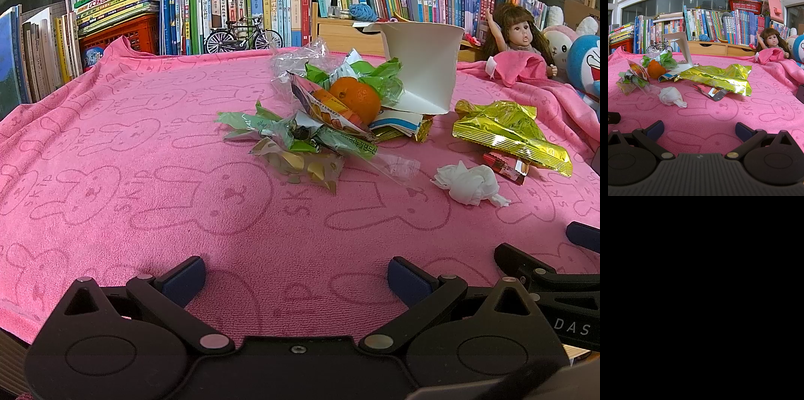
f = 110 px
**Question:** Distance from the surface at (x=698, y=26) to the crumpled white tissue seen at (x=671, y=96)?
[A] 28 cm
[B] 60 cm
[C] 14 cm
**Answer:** [B] 60 cm

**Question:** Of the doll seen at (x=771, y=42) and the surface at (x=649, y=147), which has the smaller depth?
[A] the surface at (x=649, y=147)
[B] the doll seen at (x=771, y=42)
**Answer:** [A] the surface at (x=649, y=147)

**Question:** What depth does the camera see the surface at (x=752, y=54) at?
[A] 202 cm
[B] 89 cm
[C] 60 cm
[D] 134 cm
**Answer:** [C] 60 cm

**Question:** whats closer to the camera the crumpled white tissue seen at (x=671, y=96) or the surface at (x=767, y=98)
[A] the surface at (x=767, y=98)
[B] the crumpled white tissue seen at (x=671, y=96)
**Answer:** [B] the crumpled white tissue seen at (x=671, y=96)

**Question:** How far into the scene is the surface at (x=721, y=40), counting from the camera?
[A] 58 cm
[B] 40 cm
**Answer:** [A] 58 cm

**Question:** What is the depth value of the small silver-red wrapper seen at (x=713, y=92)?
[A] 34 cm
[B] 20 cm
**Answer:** [B] 20 cm

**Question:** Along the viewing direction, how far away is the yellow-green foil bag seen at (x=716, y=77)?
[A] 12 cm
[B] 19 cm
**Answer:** [B] 19 cm

